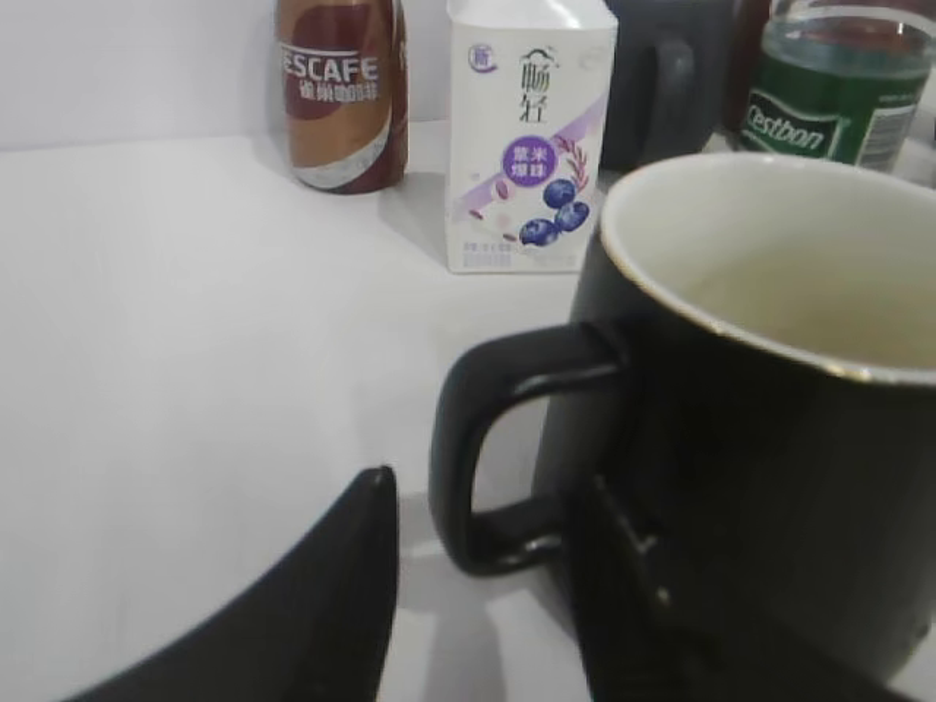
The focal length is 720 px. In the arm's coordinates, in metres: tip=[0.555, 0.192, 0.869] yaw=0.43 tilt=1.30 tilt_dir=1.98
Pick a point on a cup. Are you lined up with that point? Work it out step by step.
Cup: pixel (759, 439)
Spot straight below the gripper: (463, 672)
Gap right in the picture ~ 0.040 m
Gap up in the picture ~ -0.001 m
Picture right, in the arm's axes = (cos(yaw), sin(yaw)) = (cos(0.43), sin(0.43)) = (0.909, 0.417)
Picture up, in the arm's axes = (-sin(yaw), cos(yaw)) = (-0.417, 0.909)
Move = gap right * picture right + gap up * picture up = 0.040 * (0.909, 0.417) + (-0.001) * (-0.417, 0.909) = (0.037, 0.016) m
Goal = tip + move = (0.555, 0.192) + (0.037, 0.016) = (0.592, 0.208) m
Length of the move = sqrt(0.037**2 + 0.016**2) = 0.040 m
Lined up (within 0.02 m)? 0.040 >= 0.02, so no
